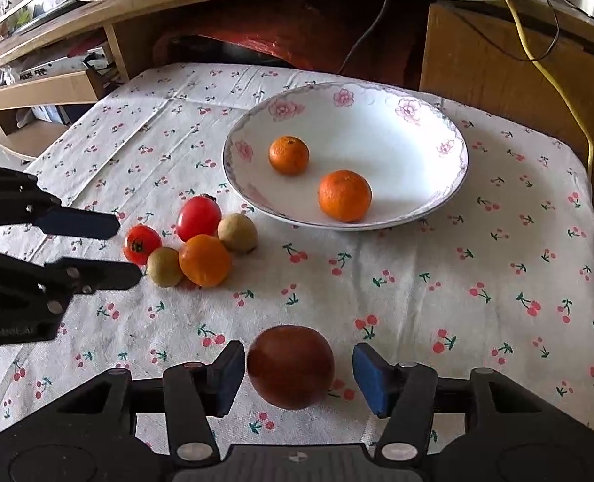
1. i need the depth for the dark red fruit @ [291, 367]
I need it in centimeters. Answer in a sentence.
It's 13.6 centimetres away.
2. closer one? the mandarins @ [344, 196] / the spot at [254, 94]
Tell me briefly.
The mandarins @ [344, 196].
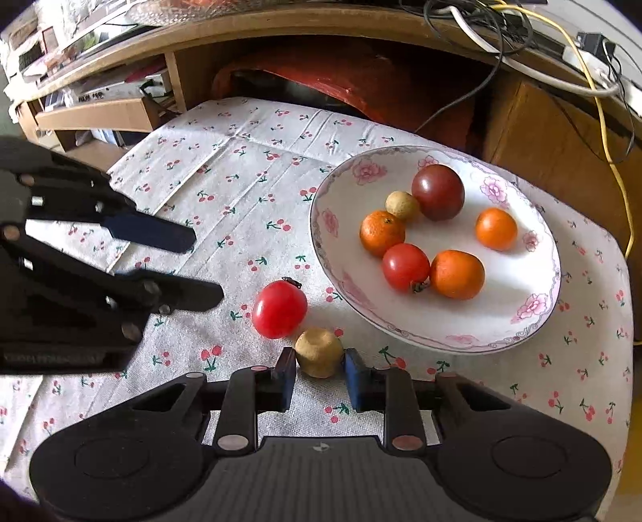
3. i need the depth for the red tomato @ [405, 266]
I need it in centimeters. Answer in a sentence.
It's 17.1 centimetres away.
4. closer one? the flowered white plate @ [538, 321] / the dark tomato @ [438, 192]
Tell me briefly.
The flowered white plate.
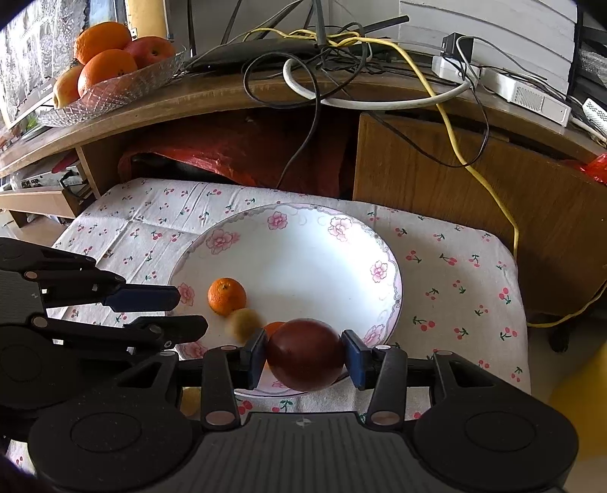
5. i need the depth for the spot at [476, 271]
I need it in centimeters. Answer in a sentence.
It's 23.6 centimetres away.
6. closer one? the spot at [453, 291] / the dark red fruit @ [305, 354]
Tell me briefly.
The dark red fruit @ [305, 354].
